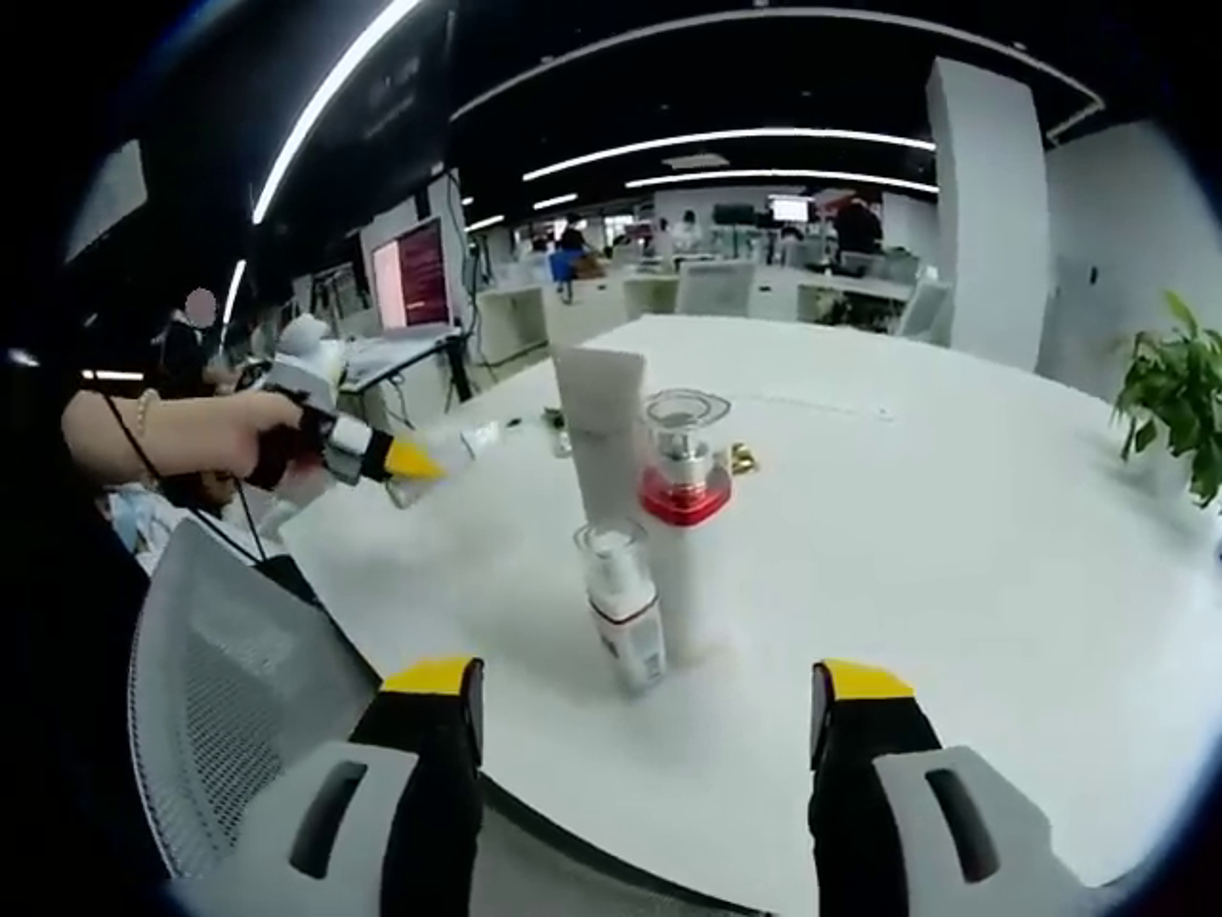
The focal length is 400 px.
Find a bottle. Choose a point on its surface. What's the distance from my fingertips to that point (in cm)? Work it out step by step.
Where the fingertips would meet: pixel (669, 640), depth: about 12.8 cm
Bottle: pixel (621, 591), depth: about 17.7 cm
Ahead = object depth - fingertip depth = 17.7 - 12.8 = 4.9 cm
Right of the fingertips: about -1.8 cm
Down from the fingertips: about -0.3 cm
Straight-line distance = sqrt(ahead^2 + right^2 + down^2) = sqrt(4.9^2 + (-1.8)^2 + (-0.3)^2) = 5.2 cm
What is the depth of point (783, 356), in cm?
76.9
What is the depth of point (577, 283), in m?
2.759
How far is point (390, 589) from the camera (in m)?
0.322
